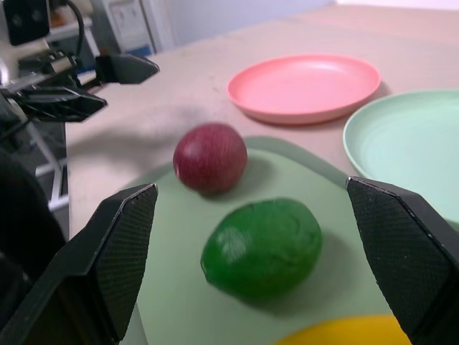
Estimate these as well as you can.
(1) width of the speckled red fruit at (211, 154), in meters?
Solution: 0.060 m
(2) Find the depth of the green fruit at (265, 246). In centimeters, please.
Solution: 14.8 cm
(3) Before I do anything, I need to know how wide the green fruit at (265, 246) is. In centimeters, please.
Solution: 6.9 cm
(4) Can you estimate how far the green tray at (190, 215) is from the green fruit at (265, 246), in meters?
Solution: 0.105 m
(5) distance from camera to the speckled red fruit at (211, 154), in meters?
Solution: 0.222 m
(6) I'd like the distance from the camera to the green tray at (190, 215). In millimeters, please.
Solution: 240 mm
